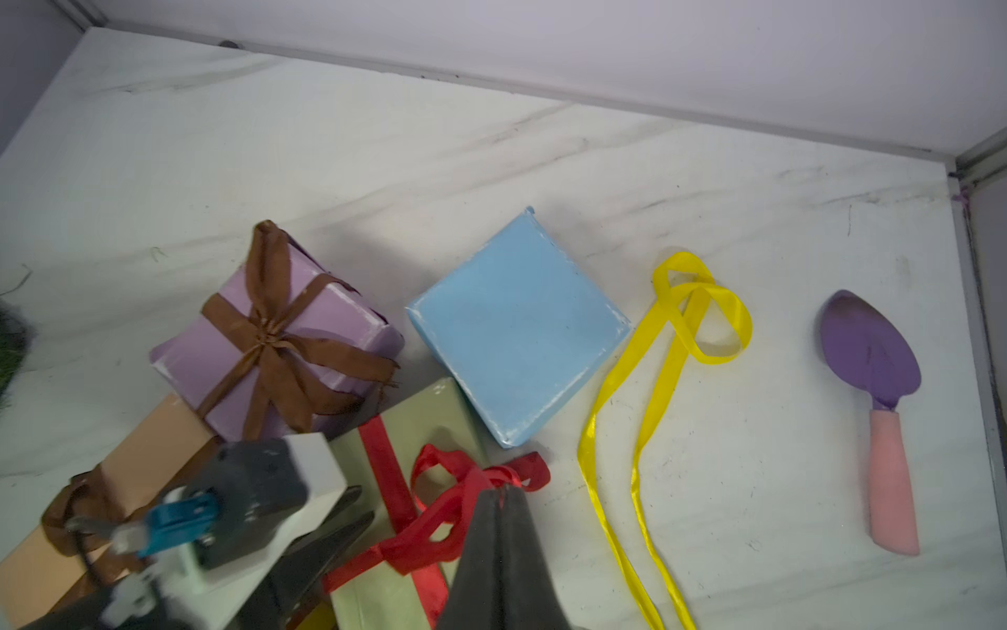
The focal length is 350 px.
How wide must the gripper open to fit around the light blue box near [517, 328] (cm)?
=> 12.9 centimetres
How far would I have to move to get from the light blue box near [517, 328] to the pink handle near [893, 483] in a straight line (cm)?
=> 32.6 centimetres
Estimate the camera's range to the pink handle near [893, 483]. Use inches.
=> 11.2 inches
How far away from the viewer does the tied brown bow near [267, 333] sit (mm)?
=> 274 millimetres
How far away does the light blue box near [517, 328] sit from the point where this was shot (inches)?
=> 10.9 inches
